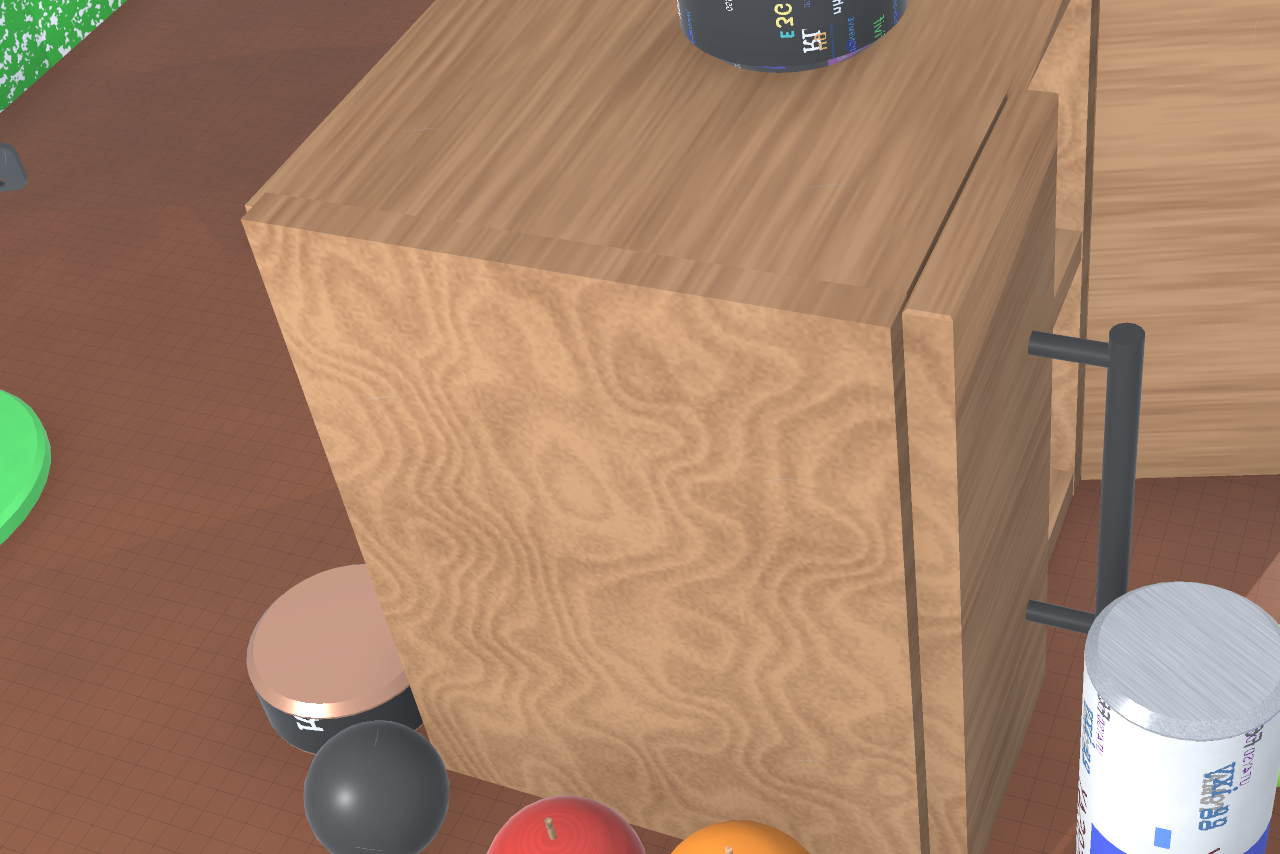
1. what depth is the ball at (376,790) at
26.3 inches.
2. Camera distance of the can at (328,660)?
29.2 inches.
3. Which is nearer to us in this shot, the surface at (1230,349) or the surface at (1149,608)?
The surface at (1149,608).
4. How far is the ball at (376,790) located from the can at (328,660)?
3.5 inches.
